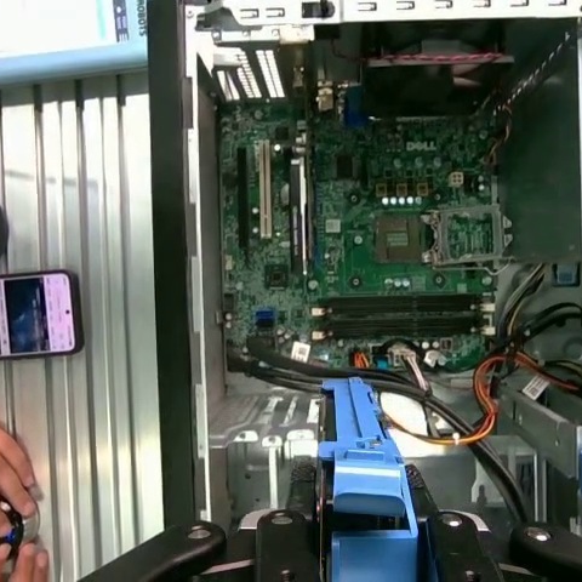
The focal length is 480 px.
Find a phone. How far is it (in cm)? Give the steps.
Location: (6, 315)
Edge pixels: (6, 275), (12, 358)
Span in the image = √((12 − 6)² + (358 − 275)²) = 83 px
Actual span ≈ 7.7 cm
Depth = focal length × actual span ÷ span in the image = 480 × 7.7 ÷ 83 = 44.5 cm
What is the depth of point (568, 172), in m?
0.31
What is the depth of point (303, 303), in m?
0.43
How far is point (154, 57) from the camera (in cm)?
27.7
